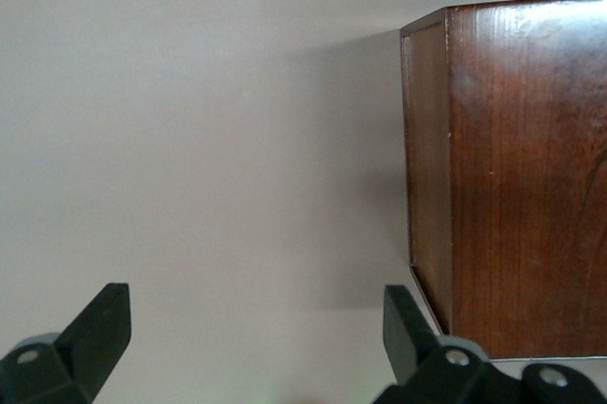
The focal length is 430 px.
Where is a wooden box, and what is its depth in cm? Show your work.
Location: (521, 88)
Edge pixels: (518, 2), (528, 356)
Size in the image = sqrt((528 - 518)^2 + (356 - 2)^2) = 354 px
Physical size: about 33.5 cm
Depth = focal length * physical size / size in the image = 430 * 33.5 / 354 = 40.7 cm
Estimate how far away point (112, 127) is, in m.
0.635
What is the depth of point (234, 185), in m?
0.635
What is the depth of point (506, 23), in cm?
37.1
